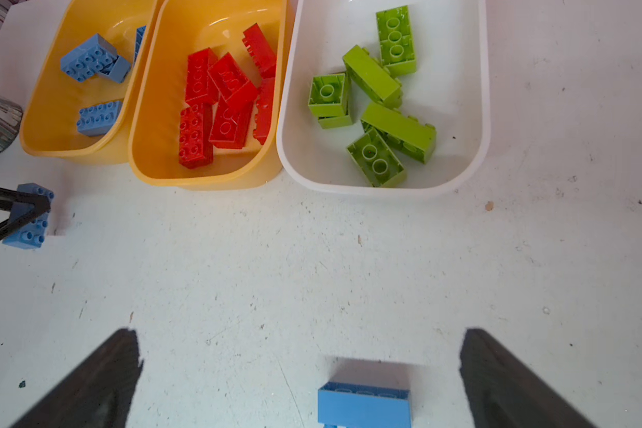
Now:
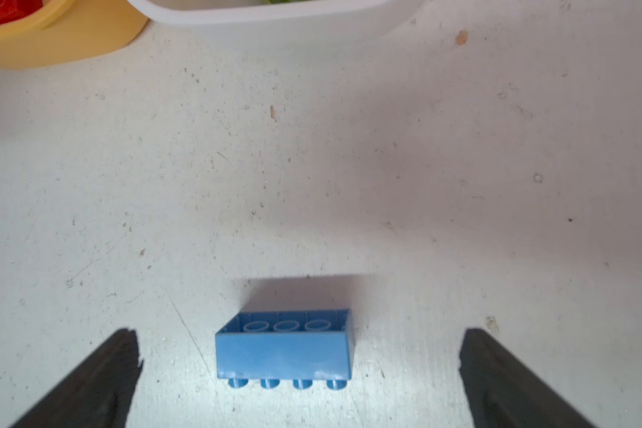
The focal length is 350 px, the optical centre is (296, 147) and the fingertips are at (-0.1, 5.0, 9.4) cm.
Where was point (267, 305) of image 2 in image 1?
[349, 379]
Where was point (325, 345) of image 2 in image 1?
[393, 407]
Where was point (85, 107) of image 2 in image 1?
[232, 219]
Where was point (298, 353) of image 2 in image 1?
[374, 411]
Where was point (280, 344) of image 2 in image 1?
[361, 402]
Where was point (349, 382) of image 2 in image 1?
out of view
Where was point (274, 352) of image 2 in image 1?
[357, 407]
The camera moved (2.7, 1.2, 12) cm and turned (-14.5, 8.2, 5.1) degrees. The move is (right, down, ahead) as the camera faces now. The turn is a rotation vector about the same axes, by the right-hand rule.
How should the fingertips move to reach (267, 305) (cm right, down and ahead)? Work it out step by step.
Same point in image 1: (349, 379)
Lens distortion: small, but non-square pixels can throw off triangulation
Depth by eye ~ 19.4 cm
Right of the camera ~ -1.6 cm
Down from the camera ~ 8.2 cm
From the fingertips = (right, down, depth) - fingertips = (-1.6, 8.2, 19.4) - (-0.1, 5.0, 9.4) = (-1.5, 3.2, 10.0) cm
Would closing now pinch that exact spot? no
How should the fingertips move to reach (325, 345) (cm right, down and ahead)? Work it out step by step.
Same point in image 1: (393, 407)
Lens distortion: small, but non-square pixels can throw off triangulation
Depth by eye ~ 15.6 cm
Right of the camera ~ 1.3 cm
Down from the camera ~ 8.2 cm
From the fingertips = (right, down, depth) - fingertips = (1.3, 8.2, 15.6) - (-0.1, 5.0, 9.4) = (1.4, 3.2, 6.2) cm
Would closing now pinch that exact spot? no
